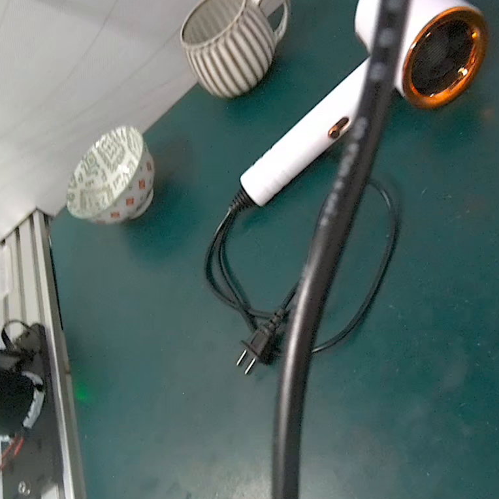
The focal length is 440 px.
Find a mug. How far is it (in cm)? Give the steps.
Location: (232, 41)
Edge pixels: (187, 16), (274, 52)
Apparent span = √((274 − 187)² + (52 − 16)²) = 94 px
Actual span ≈ 11.5 cm
Distance from the camera = focal length × actual span / apparent span = 440 × 11.5 / 94 = 53.8 cm
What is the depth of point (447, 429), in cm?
29.5
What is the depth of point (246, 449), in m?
0.357
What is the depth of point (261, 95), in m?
0.544
